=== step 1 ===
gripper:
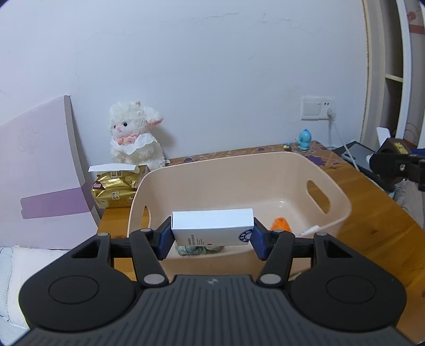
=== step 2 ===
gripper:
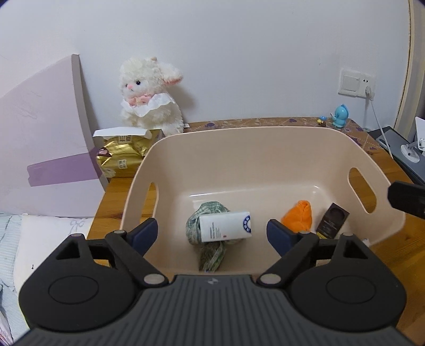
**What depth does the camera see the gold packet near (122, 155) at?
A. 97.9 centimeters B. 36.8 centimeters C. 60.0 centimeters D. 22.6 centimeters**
B

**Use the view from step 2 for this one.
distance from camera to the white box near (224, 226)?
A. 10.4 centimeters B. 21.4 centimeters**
B

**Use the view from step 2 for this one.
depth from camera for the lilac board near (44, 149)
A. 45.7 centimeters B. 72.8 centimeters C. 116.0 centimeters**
A

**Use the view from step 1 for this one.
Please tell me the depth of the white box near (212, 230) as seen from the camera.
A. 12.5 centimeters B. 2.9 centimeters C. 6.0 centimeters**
A

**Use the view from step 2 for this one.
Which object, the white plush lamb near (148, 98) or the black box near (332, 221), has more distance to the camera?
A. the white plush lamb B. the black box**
A

